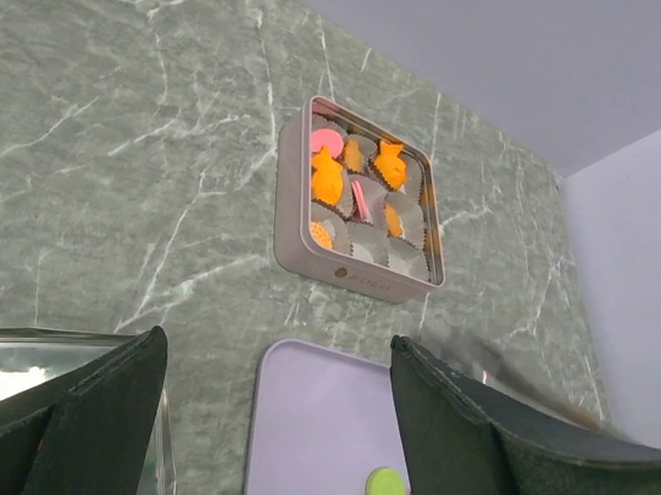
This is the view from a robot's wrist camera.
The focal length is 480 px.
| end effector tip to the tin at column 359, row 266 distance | 13 in |
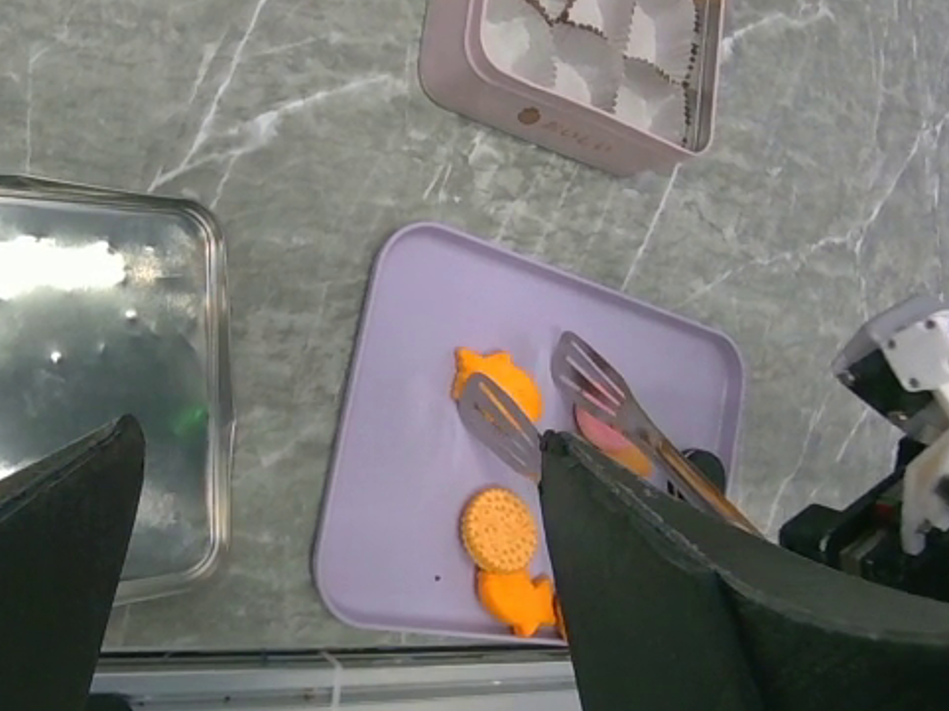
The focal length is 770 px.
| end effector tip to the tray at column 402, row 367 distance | 11 in |
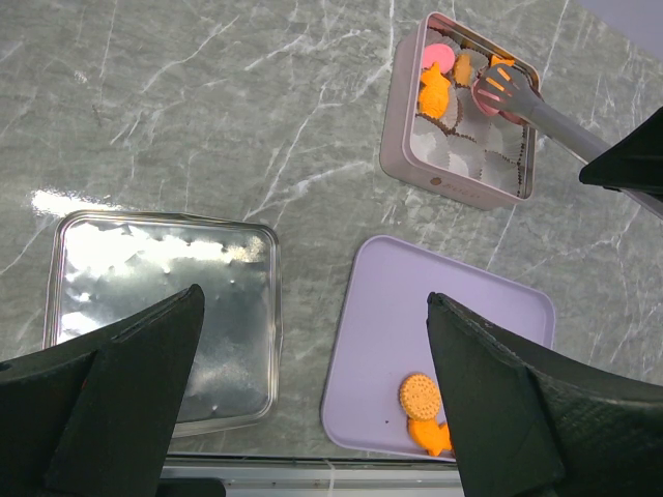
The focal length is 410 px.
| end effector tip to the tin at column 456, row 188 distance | 14 in |
